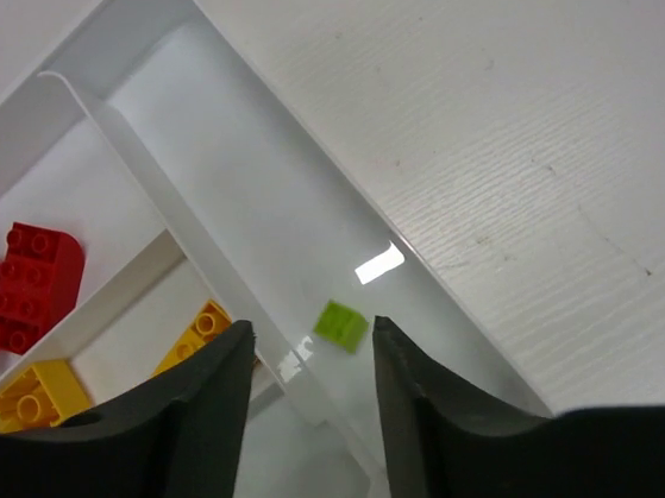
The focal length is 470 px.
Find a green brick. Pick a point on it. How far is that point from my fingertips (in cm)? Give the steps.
Where the fingertips would meet: pixel (313, 329), depth ≈ 14.9 cm
Green brick: pixel (342, 325), depth ≈ 21.1 cm
Ahead = object depth - fingertip depth = 21.1 - 14.9 = 6.2 cm
Right of the fingertips ≈ 1.1 cm
Down from the fingertips ≈ 0.6 cm
Straight-line distance = √(ahead² + right² + down²) = √(6.2² + 1.1² + 0.6²) = 6.3 cm
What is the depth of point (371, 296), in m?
0.213
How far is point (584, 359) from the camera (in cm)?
19.2
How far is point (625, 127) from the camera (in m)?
0.197
